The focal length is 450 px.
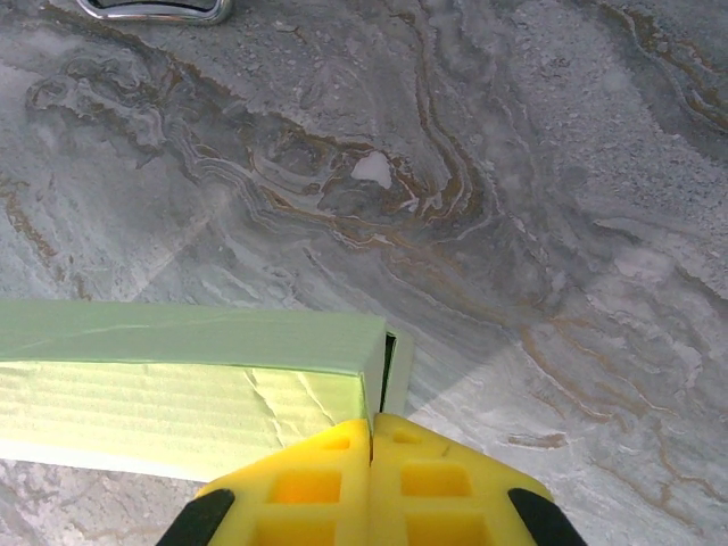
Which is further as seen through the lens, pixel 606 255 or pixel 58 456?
pixel 606 255

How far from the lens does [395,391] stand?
202mm

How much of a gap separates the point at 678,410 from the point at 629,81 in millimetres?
156

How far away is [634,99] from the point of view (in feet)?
0.707

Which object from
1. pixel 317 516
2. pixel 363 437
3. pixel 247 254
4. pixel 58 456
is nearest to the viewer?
pixel 317 516

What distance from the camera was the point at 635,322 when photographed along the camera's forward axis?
0.195m

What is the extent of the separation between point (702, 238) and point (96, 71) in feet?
1.123

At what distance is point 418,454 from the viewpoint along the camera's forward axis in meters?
0.074

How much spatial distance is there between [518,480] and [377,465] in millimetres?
21

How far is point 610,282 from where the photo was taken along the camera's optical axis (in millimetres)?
200

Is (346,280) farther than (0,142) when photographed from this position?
No

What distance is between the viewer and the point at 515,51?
0.230 metres

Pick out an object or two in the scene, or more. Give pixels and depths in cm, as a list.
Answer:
- paper box (195, 377): 9.4 cm

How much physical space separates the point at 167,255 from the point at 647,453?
245 mm

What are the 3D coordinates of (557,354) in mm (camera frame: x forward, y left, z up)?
(198, -86, -36)

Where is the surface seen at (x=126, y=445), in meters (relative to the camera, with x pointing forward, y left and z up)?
(0.109, 0.059, -0.043)

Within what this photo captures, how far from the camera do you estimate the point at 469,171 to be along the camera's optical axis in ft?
0.724

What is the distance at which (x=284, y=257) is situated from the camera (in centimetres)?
22.6
